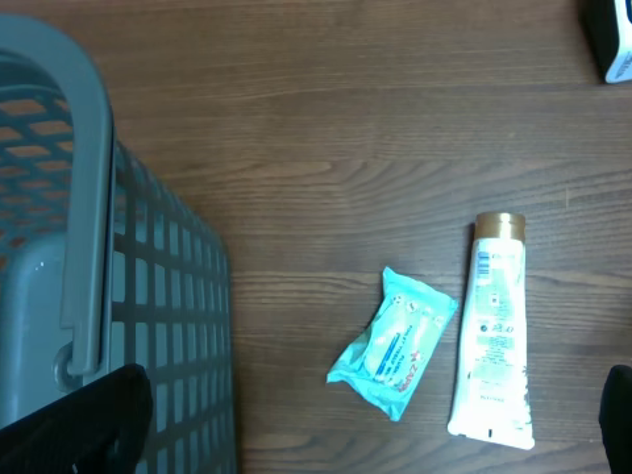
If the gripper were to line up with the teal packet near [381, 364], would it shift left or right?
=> right
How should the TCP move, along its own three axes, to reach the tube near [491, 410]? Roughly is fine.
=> right 11 cm, down 24 cm, forward 21 cm
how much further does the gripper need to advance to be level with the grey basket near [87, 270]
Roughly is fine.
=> roughly 8 cm
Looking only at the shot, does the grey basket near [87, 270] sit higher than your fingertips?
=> yes
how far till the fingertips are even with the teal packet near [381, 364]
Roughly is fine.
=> roughly 24 cm
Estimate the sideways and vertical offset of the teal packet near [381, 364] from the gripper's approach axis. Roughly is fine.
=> right 1 cm, down 21 cm
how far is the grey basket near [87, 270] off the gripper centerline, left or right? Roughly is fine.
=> left 11 cm
